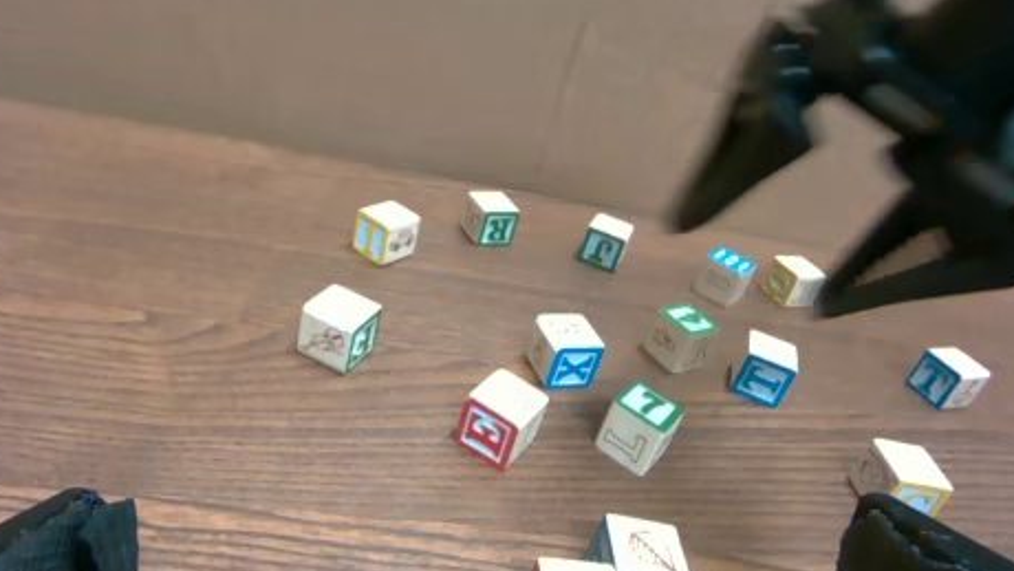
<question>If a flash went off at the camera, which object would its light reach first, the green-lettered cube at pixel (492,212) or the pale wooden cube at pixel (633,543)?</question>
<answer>the pale wooden cube</answer>
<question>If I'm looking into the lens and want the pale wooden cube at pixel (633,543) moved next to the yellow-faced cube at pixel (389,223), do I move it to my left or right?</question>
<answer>right</answer>
